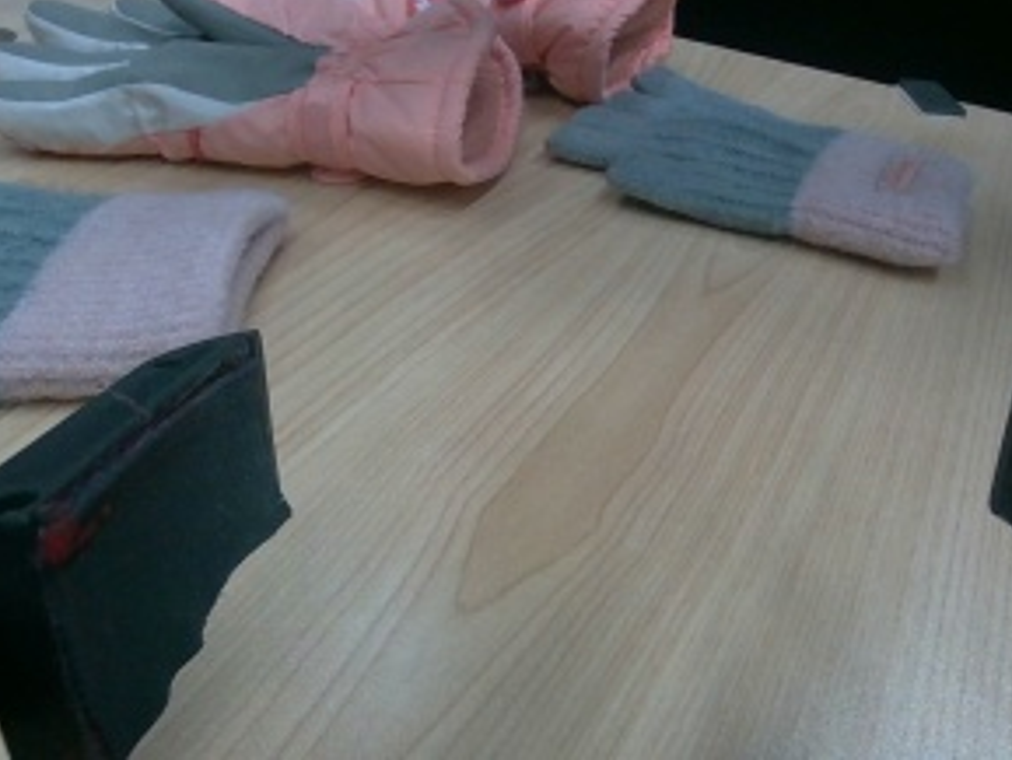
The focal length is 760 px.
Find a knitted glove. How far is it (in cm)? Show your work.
Location: (751, 173)
Edges: (575, 112), (963, 230)
Size in pixels = √((963 - 575)² + (230 - 112)²) = 406 px
Physical size ≈ 15.5 cm
Distance from the camera = focal length · physical size / size in pixels = 760 · 15.5 / 406 = 29.0 cm
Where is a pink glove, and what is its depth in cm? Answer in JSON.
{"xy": [583, 12], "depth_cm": 31.2}
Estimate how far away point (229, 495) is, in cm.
8.2
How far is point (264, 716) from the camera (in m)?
0.122
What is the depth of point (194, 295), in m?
0.189
